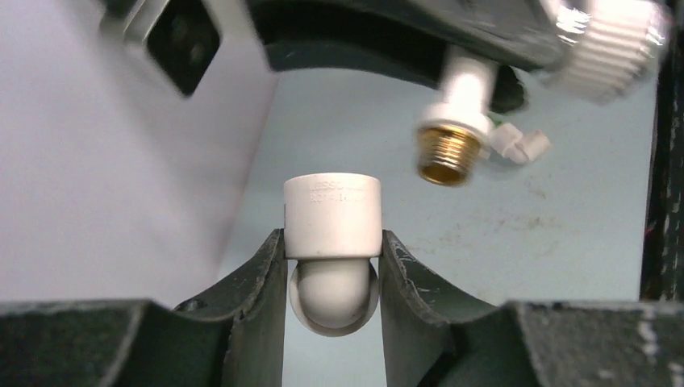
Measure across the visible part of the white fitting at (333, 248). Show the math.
Real size: about 5.8 cm
Endpoints: (333, 173), (333, 336)
Size in pixels = 336 - 173 = 163 px
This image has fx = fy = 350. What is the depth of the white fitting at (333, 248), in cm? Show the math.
Depth = focal length * real size / size in pixels = 350 * 5.8 / 163 = 12.5 cm
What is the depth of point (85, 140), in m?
0.568
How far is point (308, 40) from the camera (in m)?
0.155
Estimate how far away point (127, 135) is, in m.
0.615
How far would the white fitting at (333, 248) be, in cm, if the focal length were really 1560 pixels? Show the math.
Depth = focal length * real size / size in pixels = 1560 * 5.8 / 163 = 55.5 cm
